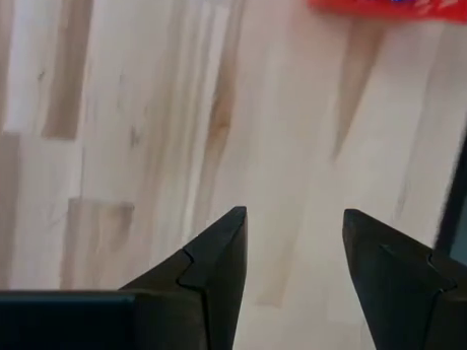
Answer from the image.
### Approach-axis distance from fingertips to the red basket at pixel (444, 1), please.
About 16.6 cm, forward only.

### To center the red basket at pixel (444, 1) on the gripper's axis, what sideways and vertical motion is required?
11.8 cm right and 8.9 cm up.

